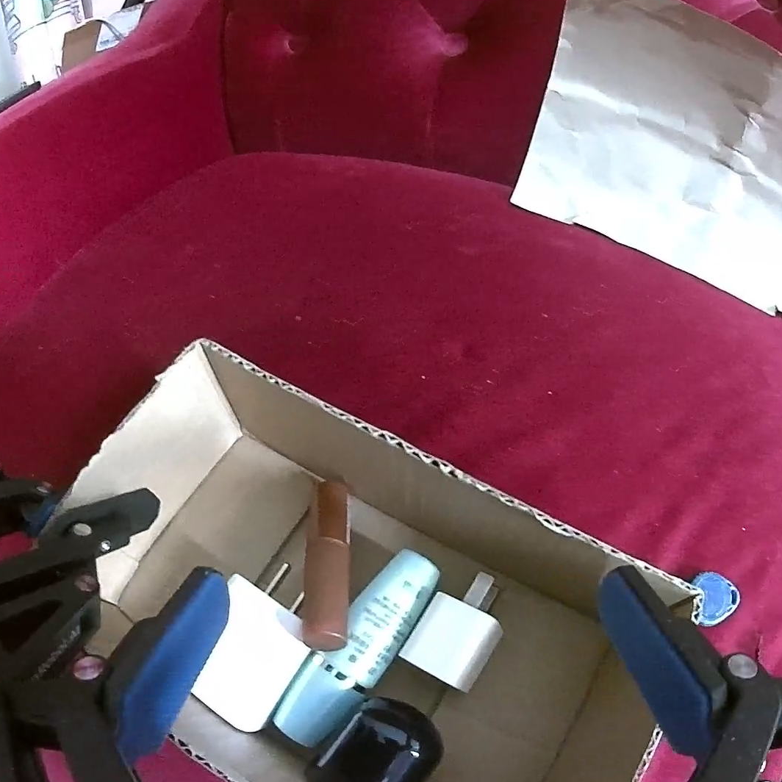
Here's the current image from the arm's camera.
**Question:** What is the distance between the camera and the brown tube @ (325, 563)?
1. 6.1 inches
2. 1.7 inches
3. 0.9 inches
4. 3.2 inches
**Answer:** 1

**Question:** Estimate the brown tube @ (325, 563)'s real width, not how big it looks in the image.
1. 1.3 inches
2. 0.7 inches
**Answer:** 2

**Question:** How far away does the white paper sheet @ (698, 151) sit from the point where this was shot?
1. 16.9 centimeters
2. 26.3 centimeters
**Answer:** 2

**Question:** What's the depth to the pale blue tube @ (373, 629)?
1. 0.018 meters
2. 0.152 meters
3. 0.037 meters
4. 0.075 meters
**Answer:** 2

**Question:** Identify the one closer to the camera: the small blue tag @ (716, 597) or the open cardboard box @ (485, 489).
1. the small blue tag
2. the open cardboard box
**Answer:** 2

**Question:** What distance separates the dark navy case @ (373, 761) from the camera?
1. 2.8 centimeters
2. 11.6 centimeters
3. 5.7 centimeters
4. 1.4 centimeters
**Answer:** 2

